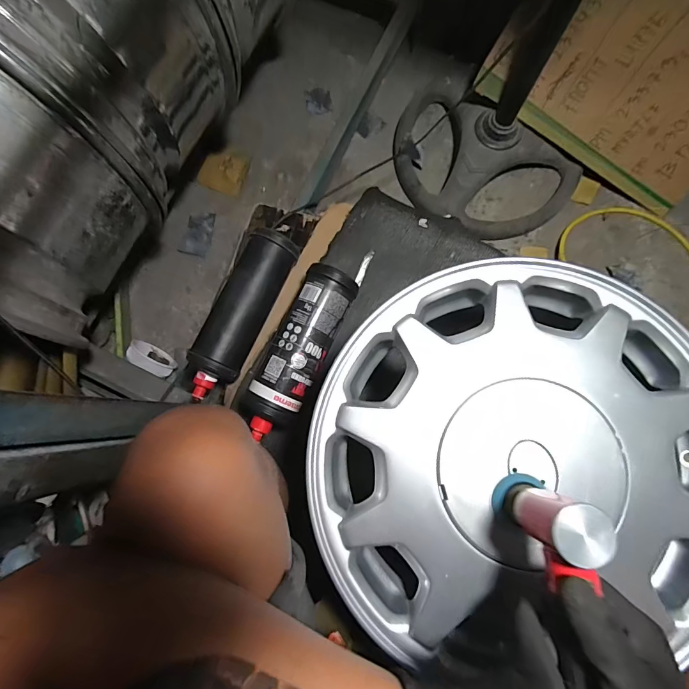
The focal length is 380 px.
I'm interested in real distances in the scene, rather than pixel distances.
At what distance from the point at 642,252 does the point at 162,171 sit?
962 mm

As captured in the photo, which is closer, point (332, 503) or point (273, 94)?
point (332, 503)

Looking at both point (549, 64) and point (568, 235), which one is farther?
point (568, 235)

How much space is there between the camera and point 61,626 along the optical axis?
0.687 ft

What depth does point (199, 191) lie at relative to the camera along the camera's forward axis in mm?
871

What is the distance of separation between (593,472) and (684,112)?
2.631 feet

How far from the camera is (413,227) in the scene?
63.8 centimetres

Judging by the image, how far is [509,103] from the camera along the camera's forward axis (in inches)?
28.73

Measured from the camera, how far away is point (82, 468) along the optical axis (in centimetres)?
39.4

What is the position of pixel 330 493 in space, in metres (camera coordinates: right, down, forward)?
(-0.014, 0.151, 0.391)

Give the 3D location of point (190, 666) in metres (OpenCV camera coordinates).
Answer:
(-0.083, 0.173, 0.207)

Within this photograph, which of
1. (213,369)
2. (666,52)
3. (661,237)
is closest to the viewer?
(213,369)

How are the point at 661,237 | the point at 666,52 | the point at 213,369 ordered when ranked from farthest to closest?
the point at 661,237, the point at 666,52, the point at 213,369

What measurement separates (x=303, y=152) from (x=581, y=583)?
921 mm

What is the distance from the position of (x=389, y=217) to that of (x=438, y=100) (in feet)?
1.463

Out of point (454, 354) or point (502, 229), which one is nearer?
point (454, 354)

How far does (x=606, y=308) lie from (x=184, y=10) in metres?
0.615

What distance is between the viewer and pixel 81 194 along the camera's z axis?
0.454m

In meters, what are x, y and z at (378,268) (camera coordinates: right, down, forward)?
(0.055, -0.124, 0.628)

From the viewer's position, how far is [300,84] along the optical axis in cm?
92.4

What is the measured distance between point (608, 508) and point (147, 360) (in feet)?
2.418

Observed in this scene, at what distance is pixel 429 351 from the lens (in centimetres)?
39.8

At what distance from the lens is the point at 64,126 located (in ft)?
1.324
